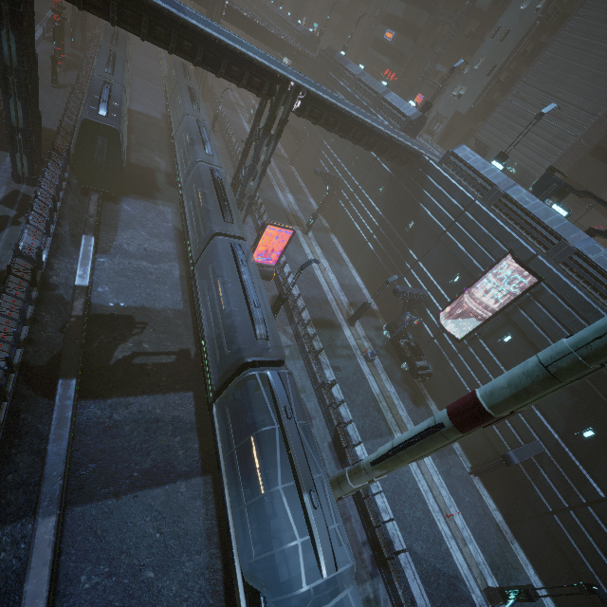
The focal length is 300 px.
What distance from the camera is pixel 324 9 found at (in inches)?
2456

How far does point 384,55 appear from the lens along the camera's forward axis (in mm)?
44781

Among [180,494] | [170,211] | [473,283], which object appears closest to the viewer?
[180,494]

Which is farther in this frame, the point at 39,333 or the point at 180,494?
the point at 39,333

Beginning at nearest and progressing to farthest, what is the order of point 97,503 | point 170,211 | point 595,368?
1. point 595,368
2. point 97,503
3. point 170,211

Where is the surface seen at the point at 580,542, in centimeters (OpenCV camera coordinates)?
(1465, 1260, 1603)

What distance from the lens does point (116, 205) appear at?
23219mm

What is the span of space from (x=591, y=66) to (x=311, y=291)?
30.5m

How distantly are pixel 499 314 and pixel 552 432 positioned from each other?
7.39 metres

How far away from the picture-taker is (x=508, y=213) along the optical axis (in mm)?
20500

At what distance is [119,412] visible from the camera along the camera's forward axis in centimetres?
1409

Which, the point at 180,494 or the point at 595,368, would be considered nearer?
the point at 595,368

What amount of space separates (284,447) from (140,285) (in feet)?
45.8

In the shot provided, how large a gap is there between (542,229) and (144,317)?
2488cm

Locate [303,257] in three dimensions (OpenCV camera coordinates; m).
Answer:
(0.05, -4.39, 28.95)

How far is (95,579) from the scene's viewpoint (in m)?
10.4

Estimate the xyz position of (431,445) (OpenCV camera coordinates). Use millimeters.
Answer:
(3904, 4340, 9289)

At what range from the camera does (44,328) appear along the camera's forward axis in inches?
573

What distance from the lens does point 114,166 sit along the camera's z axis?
21.0 meters

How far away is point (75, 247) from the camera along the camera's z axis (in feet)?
61.8

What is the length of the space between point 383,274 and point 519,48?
94.4 ft

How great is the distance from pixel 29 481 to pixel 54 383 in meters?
3.98
